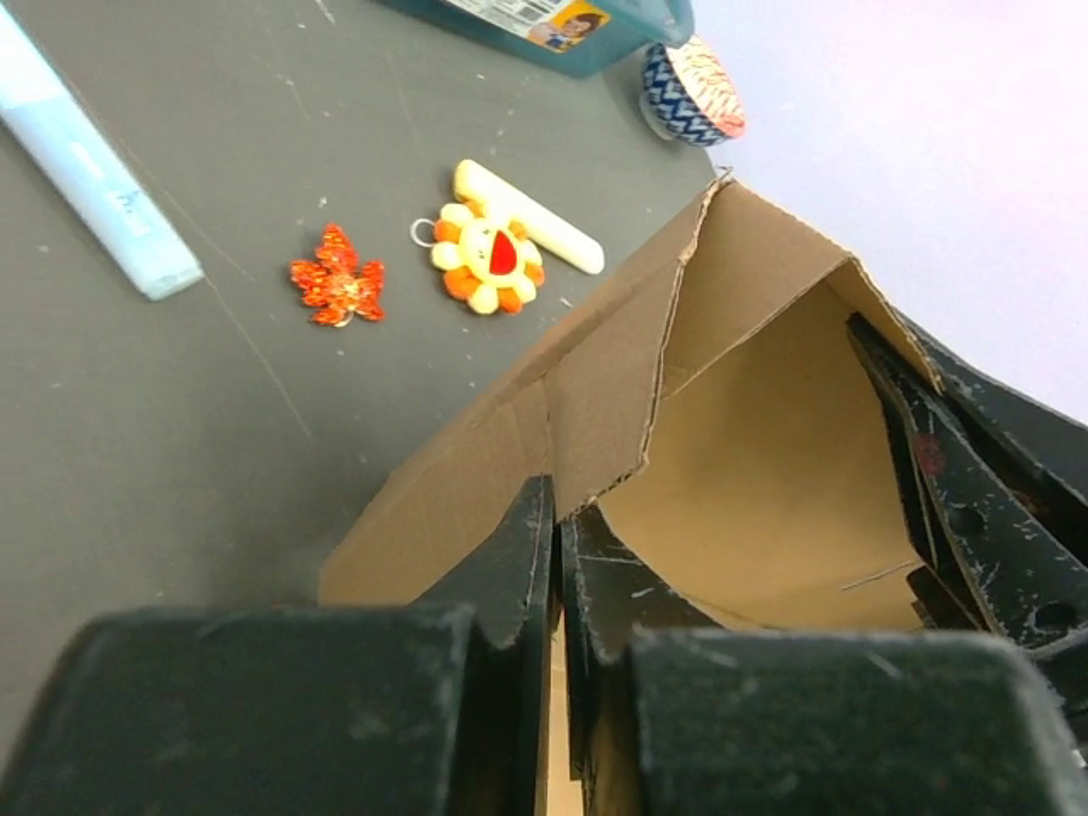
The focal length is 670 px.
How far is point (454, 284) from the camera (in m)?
0.342
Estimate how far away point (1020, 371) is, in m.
0.581
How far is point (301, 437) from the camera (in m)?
0.262
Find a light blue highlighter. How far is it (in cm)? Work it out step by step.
Location: (46, 119)
Endpoints: (51, 179), (104, 139)
Size in the image = √((104 − 51)² + (179 − 139)²) = 66 px
True size ≈ 2.2 cm
Distance = focal length × true size / size in the image = 670 × 2.2 / 66 = 22.3 cm
